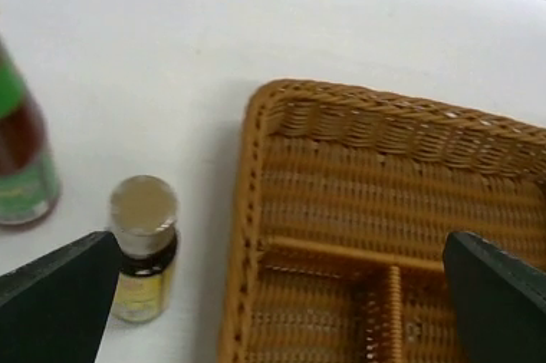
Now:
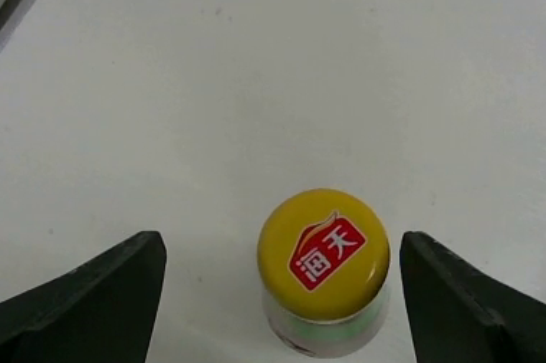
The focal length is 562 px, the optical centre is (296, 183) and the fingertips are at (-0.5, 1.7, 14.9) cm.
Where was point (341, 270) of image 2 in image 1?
out of view
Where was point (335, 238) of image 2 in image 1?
out of view
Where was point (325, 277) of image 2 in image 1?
out of view
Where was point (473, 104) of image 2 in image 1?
[111, 28]
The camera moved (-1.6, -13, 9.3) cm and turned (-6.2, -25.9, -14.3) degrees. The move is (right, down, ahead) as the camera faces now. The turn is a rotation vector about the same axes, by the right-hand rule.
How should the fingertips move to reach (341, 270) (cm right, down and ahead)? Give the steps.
In image 1: out of view, so can't triangulate
Depth ≈ 13.6 cm
Right of the camera = (x - centre x) × depth / focal length = (341 - 296) × 13.6 / 562 = 1.1 cm
Down from the camera = (y - centre y) × depth / focal length = (270 - 183) × 13.6 / 562 = 2.1 cm
From the fingertips = (right, down, depth) - fingertips = (1.1, 2.1, 13.6) - (-0.5, 1.7, 14.9) = (1.6, 0.4, -1.3) cm
Between the fingers? yes
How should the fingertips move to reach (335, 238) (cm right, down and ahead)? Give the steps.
In image 1: out of view, so can't triangulate
Depth ≈ 13.8 cm
Right of the camera = (x - centre x) × depth / focal length = (335 - 296) × 13.8 / 562 = 1.0 cm
Down from the camera = (y - centre y) × depth / focal length = (238 - 183) × 13.8 / 562 = 1.4 cm
From the fingertips = (right, down, depth) - fingertips = (1.0, 1.4, 13.8) - (-0.5, 1.7, 14.9) = (1.5, -0.3, -1.1) cm
Between the fingers? maybe
